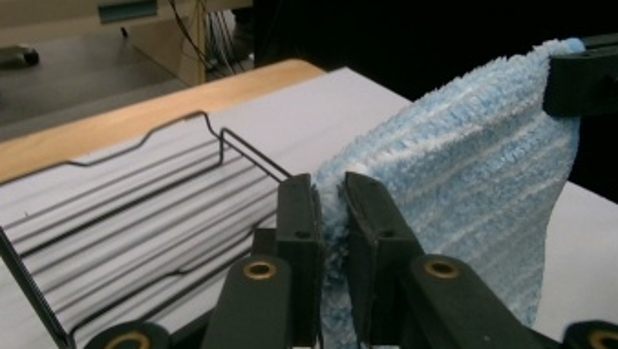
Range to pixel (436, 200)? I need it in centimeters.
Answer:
12.9 cm.
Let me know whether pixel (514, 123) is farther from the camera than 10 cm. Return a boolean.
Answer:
True
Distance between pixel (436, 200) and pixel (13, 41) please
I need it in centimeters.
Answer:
144.9 cm.
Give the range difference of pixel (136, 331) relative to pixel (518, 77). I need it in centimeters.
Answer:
-9.6 cm.
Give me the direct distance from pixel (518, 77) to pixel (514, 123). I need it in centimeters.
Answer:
1.7 cm.
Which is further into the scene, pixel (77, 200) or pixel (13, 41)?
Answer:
Pixel (13, 41).
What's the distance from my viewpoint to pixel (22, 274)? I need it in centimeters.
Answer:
17.5 cm.
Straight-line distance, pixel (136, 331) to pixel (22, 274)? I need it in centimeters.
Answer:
16.0 cm.
